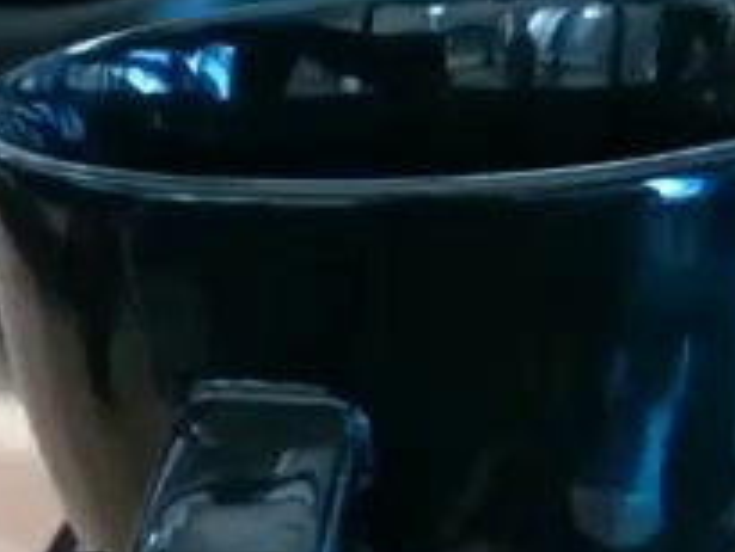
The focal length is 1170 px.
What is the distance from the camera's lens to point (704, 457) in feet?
0.361

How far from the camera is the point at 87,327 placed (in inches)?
4.32

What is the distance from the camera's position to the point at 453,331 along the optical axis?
0.328 feet

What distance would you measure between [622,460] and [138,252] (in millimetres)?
45

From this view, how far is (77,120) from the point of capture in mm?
173

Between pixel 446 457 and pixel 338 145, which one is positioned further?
pixel 338 145

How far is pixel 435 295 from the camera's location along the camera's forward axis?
99mm

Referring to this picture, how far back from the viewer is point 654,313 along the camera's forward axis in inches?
4.01

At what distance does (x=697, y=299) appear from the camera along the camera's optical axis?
0.102 metres

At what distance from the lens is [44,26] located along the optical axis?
240 millimetres

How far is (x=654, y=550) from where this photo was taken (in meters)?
0.112

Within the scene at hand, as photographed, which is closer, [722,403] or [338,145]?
[722,403]

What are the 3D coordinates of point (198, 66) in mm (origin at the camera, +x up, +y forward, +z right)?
(34, 191, -27)

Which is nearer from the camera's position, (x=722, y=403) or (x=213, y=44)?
(x=722, y=403)

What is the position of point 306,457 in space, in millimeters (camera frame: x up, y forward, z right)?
(-15, 97, -5)

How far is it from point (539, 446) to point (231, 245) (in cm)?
3.1

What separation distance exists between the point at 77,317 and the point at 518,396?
0.041 meters

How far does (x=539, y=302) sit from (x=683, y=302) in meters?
0.012

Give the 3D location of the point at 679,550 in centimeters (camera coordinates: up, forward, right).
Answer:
(-2.5, 11.4, 2.8)
